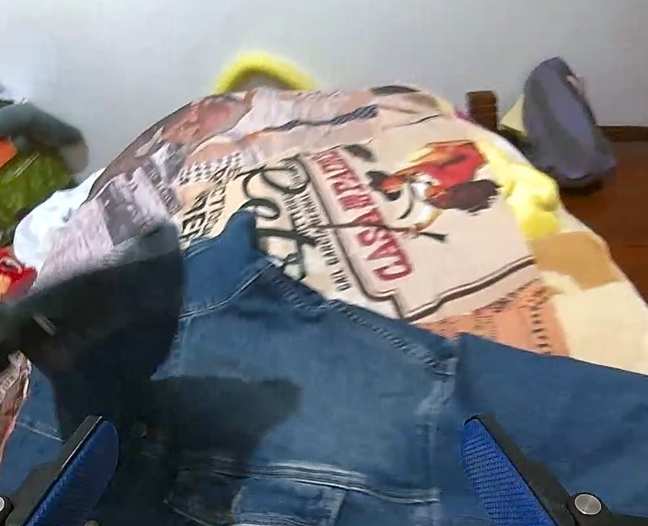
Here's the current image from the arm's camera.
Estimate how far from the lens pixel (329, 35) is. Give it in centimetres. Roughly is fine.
Around 132 cm.
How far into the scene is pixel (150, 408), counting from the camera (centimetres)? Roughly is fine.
Somewhere near 33 cm.
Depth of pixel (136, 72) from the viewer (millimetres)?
Somewhere near 1404 mm.
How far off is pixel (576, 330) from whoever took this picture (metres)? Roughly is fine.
Its depth is about 0.30 m.
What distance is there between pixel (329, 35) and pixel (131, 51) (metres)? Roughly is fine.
Estimated: 0.78 m.
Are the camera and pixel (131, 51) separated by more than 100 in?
no
